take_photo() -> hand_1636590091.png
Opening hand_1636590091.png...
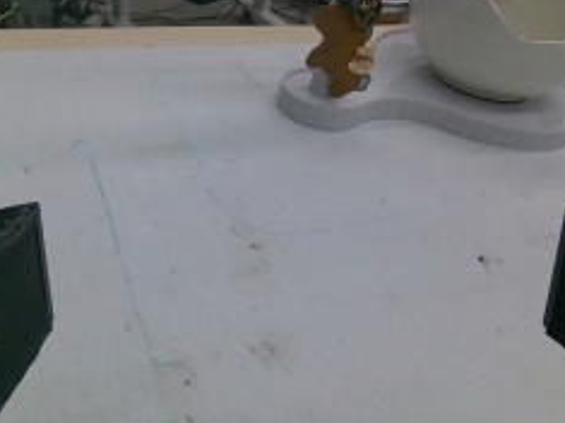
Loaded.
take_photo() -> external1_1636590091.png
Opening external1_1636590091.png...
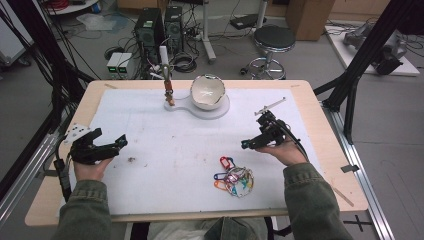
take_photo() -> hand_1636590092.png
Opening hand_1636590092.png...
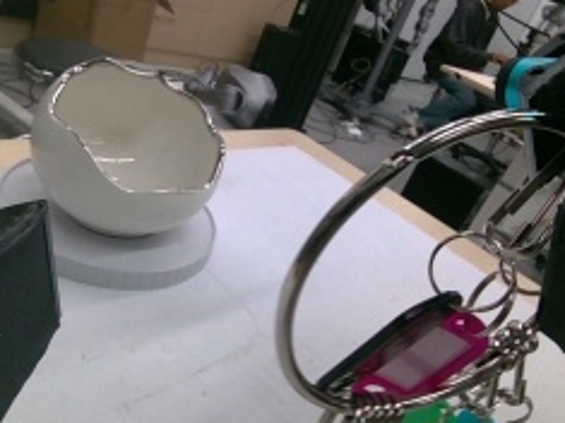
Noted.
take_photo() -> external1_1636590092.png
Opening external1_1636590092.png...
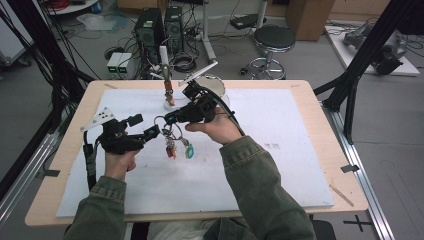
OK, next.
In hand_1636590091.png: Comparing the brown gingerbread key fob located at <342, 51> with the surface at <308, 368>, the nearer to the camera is the surface at <308, 368>.
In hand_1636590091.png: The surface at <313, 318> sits 22.0 cm from the camera.
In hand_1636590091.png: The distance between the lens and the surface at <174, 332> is 20.1 cm.
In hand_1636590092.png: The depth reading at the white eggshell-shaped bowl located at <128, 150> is 41.7 cm.
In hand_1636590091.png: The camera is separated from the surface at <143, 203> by 25.1 cm.
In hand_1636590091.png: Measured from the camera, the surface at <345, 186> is 29.3 cm away.
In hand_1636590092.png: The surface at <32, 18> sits 235.7 cm from the camera.
